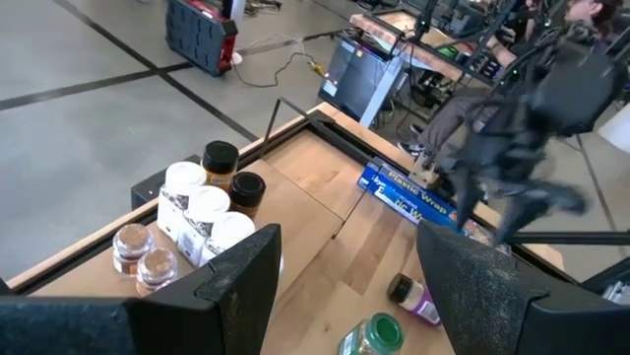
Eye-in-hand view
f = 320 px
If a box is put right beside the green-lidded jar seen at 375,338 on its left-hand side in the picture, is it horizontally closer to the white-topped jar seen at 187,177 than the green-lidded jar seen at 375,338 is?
yes

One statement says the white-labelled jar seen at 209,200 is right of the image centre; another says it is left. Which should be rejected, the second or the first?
the first

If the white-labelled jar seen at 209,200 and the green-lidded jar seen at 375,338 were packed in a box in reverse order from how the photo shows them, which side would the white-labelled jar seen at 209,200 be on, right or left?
right

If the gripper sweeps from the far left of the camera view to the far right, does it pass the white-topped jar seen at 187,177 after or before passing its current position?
before

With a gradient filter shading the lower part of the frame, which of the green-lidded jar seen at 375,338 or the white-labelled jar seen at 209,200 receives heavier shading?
the green-lidded jar

